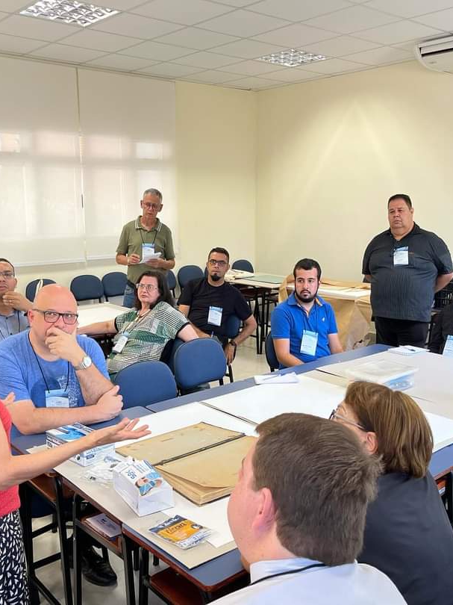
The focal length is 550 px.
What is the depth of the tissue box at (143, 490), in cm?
161.6
